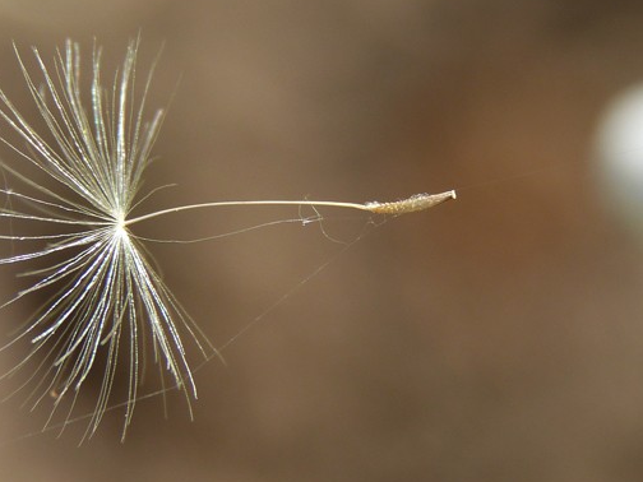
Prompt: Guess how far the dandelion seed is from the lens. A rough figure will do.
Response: I'd estimate 6 cm.

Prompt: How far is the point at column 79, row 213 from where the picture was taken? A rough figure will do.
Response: About 6 cm from the camera.

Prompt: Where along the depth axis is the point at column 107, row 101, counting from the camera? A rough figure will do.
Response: Roughly 6 cm from the viewpoint.

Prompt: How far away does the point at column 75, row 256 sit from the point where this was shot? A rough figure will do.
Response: The camera is 6 cm from the point at column 75, row 256.

